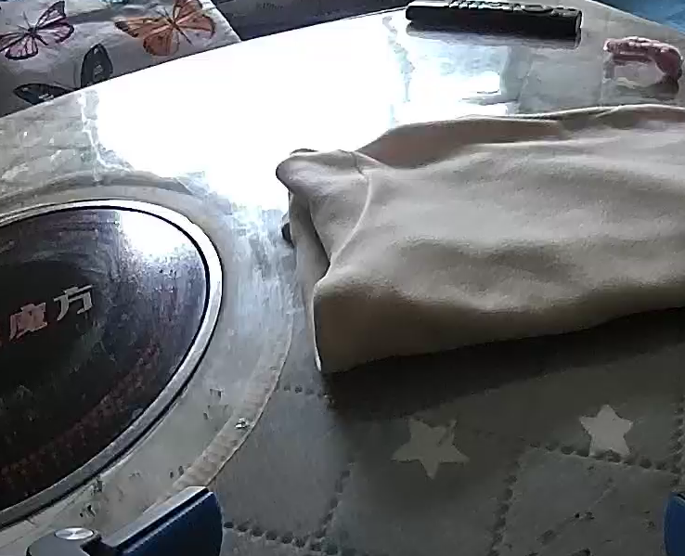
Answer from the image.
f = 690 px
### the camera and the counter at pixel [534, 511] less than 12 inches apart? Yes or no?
Yes.

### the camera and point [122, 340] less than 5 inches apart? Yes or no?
No.

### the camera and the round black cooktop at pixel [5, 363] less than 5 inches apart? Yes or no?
No.

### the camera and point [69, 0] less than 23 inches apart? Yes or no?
No.

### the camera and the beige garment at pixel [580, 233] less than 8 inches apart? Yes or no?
No.

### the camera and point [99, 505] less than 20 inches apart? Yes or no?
Yes.

